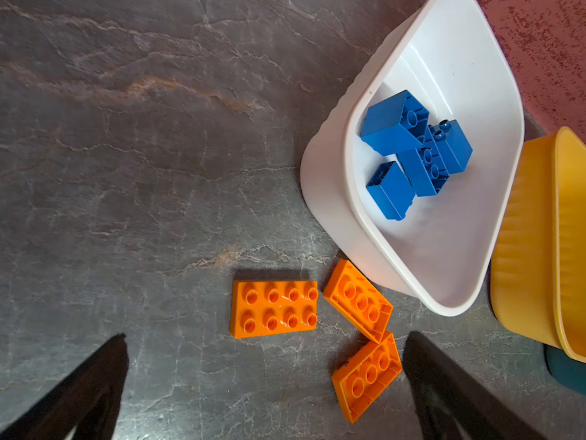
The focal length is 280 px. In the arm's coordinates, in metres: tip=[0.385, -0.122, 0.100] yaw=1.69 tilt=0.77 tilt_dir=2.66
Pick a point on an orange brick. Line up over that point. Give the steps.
Orange brick: pixel (273, 308)
Going straight down, the gripper lands at: (192, 298)
Offset right in the picture ≈ 0.051 m
Offset up in the picture ≈ -0.009 m
Picture right, in the arm's axes = (cos(yaw), sin(yaw)) = (cos(1.69), sin(1.69)) = (-0.119, 0.993)
Picture up, in the arm's axes = (-sin(yaw), cos(yaw)) = (-0.993, -0.119)
Move = offset right × picture right + offset up × picture up = 0.051 × (-0.119, 0.993) + (-0.009) × (-0.993, -0.119) = (0.003, 0.052) m
New position = tip + move = (0.385, -0.122) + (0.003, 0.052) = (0.388, -0.070) m
Length of the move = √(0.003² + 0.052²) = 0.052 m
Lined up already (within 0.02 m)? 0.052 ≥ 0.02, so no
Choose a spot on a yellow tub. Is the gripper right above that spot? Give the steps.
Yellow tub: pixel (548, 268)
Going straight down, the gripper lands at: (192, 298)
Offset right in the picture ≈ 0.353 m
Offset up in the picture ≈ 0.002 m
Picture right, in the arm's axes = (cos(yaw), sin(yaw)) = (cos(1.69), sin(1.69)) = (-0.119, 0.993)
Picture up, in the arm's axes = (-sin(yaw), cos(yaw)) = (-0.993, -0.119)
Move = offset right × picture right + offset up × picture up = 0.353 × (-0.119, 0.993) + 0.002 × (-0.993, -0.119) = (-0.044, 0.350) m
New position = tip + move = (0.385, -0.122) + (-0.044, 0.350) = (0.341, 0.228) m
Length of the move = √((-0.044)² + 0.350²) = 0.353 m
Lined up (within 0.02 m)? 0.353 ≥ 0.02, so no
